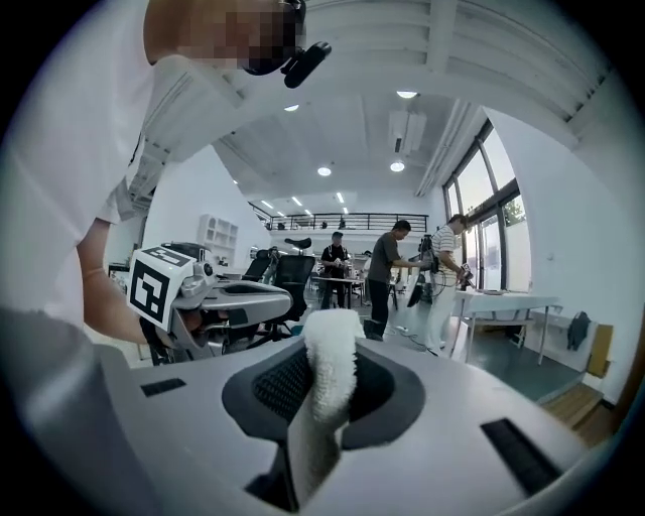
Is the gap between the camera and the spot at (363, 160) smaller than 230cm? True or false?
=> false
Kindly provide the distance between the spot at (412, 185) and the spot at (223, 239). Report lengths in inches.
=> I'd say 297.9in.
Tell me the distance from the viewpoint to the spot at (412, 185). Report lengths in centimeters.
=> It's 591.5cm away.
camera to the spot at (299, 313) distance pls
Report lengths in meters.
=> It's about 1.578m away.
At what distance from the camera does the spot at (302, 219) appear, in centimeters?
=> 759.8cm from the camera.
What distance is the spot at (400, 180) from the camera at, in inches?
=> Looks like 232.8in.
